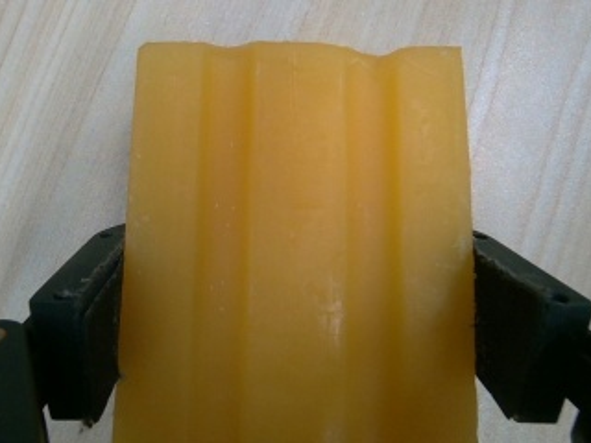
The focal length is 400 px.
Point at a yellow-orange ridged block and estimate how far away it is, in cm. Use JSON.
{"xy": [294, 250], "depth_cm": 7.2}
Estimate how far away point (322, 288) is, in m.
0.07
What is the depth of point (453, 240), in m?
0.07
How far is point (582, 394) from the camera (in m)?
0.07
